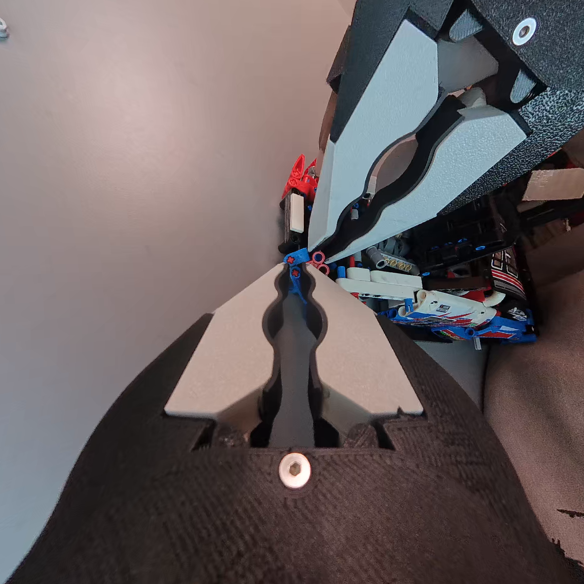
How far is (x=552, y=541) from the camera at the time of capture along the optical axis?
172 mm

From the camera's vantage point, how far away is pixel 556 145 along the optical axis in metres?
0.099

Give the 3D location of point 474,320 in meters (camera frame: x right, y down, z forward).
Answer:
(0.148, 0.023, 0.210)

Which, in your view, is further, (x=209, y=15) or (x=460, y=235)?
(x=209, y=15)

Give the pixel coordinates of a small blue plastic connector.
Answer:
(294,260)

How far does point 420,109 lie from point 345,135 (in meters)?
0.028

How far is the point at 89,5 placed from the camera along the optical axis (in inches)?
5.87

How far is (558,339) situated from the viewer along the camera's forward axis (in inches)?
8.95

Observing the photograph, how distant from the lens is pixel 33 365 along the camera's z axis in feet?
0.335

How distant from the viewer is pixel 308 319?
0.364ft

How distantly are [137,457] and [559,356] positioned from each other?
0.992ft

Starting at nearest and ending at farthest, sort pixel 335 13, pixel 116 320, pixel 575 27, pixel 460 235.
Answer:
pixel 575 27
pixel 116 320
pixel 460 235
pixel 335 13

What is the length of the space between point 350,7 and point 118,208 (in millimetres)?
396

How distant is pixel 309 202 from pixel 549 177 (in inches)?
13.39

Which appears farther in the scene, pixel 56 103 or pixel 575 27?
pixel 56 103

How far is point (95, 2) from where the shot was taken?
5.96 inches

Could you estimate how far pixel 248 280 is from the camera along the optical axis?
6.25 inches

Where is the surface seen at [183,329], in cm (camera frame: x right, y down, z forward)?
(-5.4, 1.9, 13.3)
